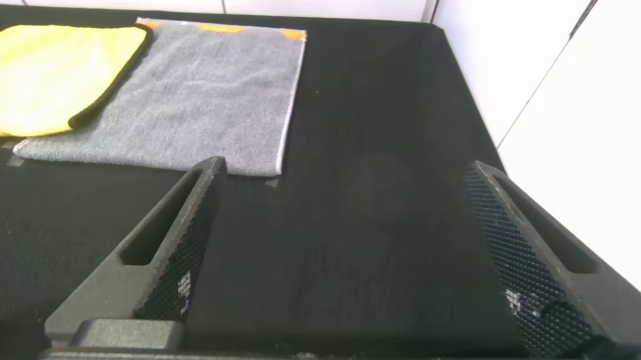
> Range to point (469, 310)? Use a full sentence.
From the viewpoint of this photo, point (469, 310) is 298 millimetres away.
> The yellow towel at (55, 74) is how far from the grey towel at (190, 95)? Use a full sentence.
The straight-line distance between the grey towel at (190, 95) and the yellow towel at (55, 74) is 232 millimetres.
> Which one's nearer, the yellow towel at (55, 74) or point (163, 238)? Use a full sentence.
Between the yellow towel at (55, 74) and point (163, 238), the one closer to the camera is point (163, 238).
